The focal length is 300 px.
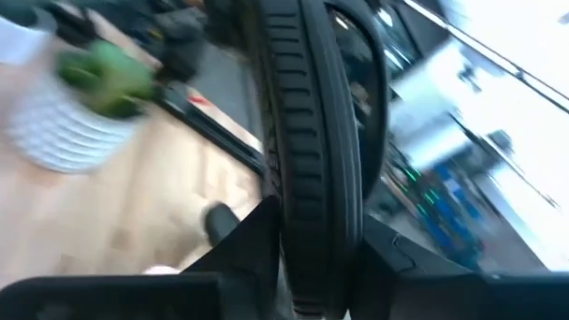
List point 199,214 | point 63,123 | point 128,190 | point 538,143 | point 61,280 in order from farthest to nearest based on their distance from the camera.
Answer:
point 538,143 → point 199,214 → point 128,190 → point 63,123 → point 61,280

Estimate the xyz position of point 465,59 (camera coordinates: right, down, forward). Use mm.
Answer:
(2394, -1331, 4018)

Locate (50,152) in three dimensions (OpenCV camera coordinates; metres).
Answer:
(-0.317, -0.009, 0.405)

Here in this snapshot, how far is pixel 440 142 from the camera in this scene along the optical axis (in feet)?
14.030

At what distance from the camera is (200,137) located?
811 millimetres

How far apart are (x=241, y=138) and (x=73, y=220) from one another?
0.620 metres

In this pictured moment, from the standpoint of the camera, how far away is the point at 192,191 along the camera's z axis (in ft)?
2.130

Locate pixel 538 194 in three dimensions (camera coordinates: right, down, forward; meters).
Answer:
(3.411, 0.459, 4.102)

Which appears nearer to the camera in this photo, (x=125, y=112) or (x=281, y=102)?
(x=281, y=102)

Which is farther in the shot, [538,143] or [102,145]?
[538,143]

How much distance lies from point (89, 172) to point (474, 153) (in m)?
4.744

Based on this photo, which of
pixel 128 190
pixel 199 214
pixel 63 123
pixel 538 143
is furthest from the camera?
pixel 538 143

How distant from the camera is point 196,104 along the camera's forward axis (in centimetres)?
84.6

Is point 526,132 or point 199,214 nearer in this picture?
point 199,214

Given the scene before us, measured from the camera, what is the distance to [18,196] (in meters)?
0.371

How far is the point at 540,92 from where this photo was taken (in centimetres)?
288.9

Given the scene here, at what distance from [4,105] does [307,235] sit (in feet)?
1.770

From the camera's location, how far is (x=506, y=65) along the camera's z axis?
339.3 cm

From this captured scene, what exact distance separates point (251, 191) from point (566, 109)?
10.654 feet

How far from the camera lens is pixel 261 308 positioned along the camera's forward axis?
0.061m

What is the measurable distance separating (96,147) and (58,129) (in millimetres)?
50

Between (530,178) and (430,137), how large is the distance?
4.560 ft

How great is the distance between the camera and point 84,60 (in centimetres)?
40.0
